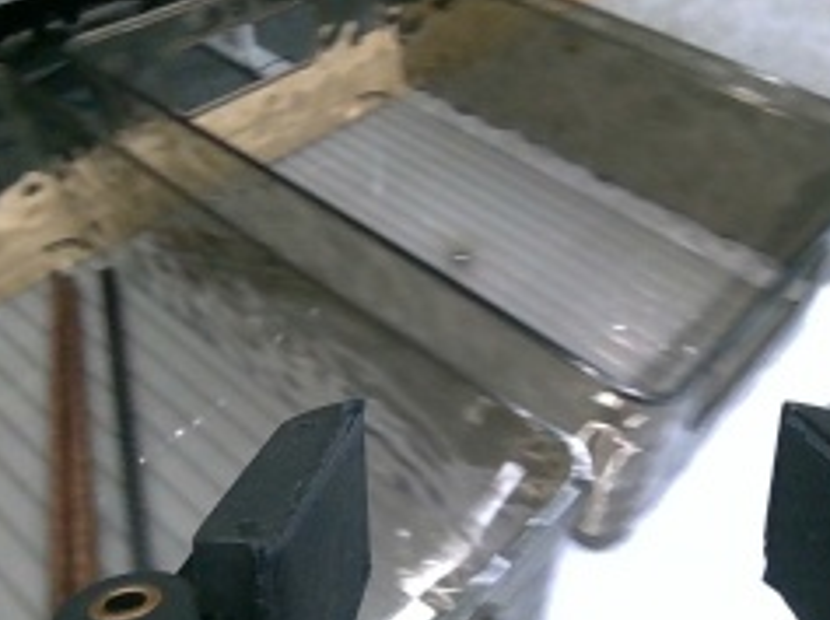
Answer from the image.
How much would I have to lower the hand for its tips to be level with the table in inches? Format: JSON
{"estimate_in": 4.9}

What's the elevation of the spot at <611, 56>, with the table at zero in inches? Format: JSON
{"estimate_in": 2.6}

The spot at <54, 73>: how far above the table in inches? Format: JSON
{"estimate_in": 2.6}

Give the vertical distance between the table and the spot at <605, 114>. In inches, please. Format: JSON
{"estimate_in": 1.6}

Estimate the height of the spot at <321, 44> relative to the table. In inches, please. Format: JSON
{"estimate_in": 1.4}

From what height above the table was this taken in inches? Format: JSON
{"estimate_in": 8.6}

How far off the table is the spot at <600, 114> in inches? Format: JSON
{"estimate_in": 1.5}

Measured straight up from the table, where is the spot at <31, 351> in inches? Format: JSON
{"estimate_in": 0.0}

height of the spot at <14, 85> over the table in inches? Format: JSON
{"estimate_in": 2.7}

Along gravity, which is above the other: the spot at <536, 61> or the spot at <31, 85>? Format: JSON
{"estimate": "spot at <31, 85>"}

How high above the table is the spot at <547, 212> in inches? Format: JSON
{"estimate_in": 0.0}

